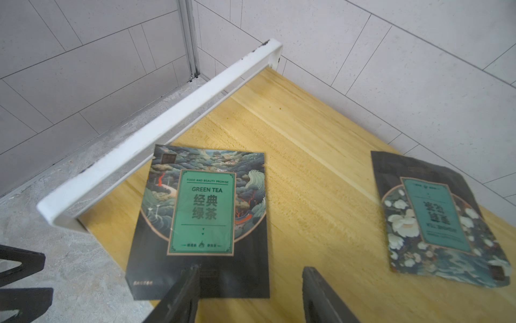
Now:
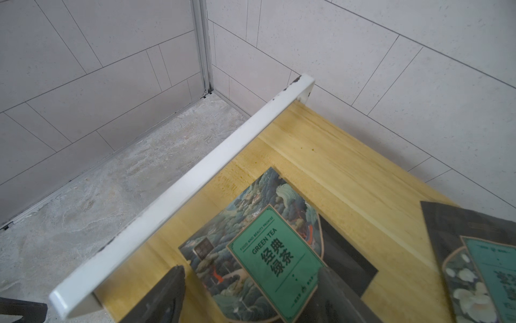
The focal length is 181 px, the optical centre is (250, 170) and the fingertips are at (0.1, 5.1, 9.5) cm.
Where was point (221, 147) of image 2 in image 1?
[191, 98]
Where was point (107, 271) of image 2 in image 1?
[87, 188]
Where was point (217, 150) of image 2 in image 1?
[189, 99]
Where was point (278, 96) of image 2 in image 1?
[246, 56]
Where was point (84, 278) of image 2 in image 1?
[67, 193]
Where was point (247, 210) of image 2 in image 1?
[217, 164]
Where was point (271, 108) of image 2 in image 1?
[240, 66]
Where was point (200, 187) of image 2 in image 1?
[172, 127]
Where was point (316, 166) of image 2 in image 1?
[282, 122]
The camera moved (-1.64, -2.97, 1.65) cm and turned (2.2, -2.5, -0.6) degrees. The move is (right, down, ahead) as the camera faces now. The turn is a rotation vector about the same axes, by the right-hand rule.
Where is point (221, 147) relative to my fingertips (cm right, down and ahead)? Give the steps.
Match in image 1: (191, 98)
Lens distortion: small, but non-square pixels can throw off triangulation
Estimated depth ≈ 11.0 cm
Right of the camera = (x − centre x) × depth / focal length = (221 − 250) × 11.0 / 181 = -1.8 cm
Down from the camera = (y − centre y) × depth / focal length = (147 − 170) × 11.0 / 181 = -1.4 cm
Offset = (right, down, depth) − fingertips = (-1.8, -1.4, 11.0) − (0.1, 5.1, 9.5) = (-1.9, -6.5, 1.5) cm
Is that point where the fingertips would close? no
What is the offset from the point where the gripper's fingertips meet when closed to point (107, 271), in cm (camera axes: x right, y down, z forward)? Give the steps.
Match in image 1: (87, 188)
Lens distortion: small
Without the rotation = (87, 188) rotated by (-2.2, 2.5, 0.6) degrees = (100, 193)
Shift in y = 193 − 271 = -78 px
Pixels from centre = 193 − 170 = 23 px
Depth = (focal length × move down − pixels from centre × move ahead) / shift = (181 × (-2.97) − 23 × 1.65) / (-78) = (-537.57 − 37.95) / (-78) = -575.52 / (-78) = 7.4 cm
Right of the camera ≈ -5.8 cm
Down from the camera ≈ 3.8 cm
Offset = (right, down, depth) − fingertips = (-5.8, 3.8, 7.4) − (0.1, 5.1, 9.5) = (-5.9, -1.3, -2.1) cm
Is that point where the fingertips would close? no
